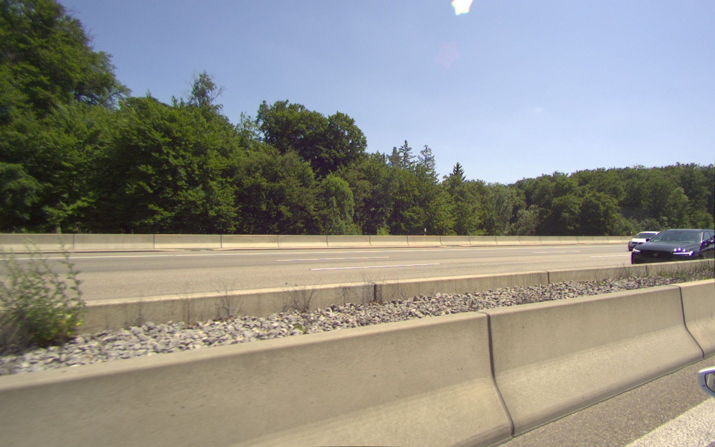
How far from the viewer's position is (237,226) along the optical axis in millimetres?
40713

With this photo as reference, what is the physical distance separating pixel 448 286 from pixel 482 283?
67 cm

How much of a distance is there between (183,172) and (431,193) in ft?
154

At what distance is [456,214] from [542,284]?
69.1 meters

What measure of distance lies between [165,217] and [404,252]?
24.0 m

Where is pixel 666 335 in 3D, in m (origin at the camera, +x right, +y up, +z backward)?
(3.58, -1.22, -4.29)

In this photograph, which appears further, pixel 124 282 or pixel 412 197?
pixel 412 197

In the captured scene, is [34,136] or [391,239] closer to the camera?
[391,239]

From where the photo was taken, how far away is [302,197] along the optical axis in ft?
138

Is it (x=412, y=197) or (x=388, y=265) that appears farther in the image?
(x=412, y=197)

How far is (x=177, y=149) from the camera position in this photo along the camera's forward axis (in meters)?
34.4

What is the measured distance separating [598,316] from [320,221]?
41.4 m

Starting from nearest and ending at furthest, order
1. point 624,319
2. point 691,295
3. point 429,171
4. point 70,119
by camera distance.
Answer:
point 624,319, point 691,295, point 70,119, point 429,171

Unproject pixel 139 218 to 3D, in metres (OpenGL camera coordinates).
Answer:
(-19.49, 0.61, -32.33)

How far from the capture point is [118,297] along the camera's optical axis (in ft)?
23.2

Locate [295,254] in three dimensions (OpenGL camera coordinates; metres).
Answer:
(-3.12, -1.30, -17.69)

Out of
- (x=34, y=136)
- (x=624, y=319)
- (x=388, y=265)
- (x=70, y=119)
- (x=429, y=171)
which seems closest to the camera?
(x=624, y=319)

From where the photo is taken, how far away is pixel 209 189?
1386 inches

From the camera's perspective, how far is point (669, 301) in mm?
4513

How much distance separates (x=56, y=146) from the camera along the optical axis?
31559 millimetres

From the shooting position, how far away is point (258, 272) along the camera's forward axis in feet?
36.7

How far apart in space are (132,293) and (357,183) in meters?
52.8

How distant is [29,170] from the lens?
105 ft
